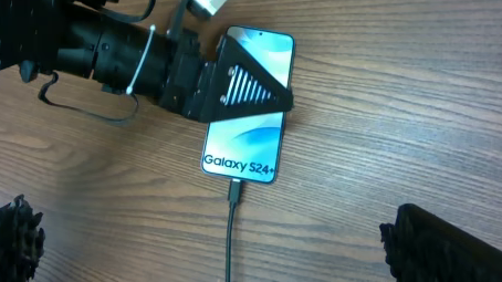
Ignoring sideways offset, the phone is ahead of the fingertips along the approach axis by 24.4 cm.
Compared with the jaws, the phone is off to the right.
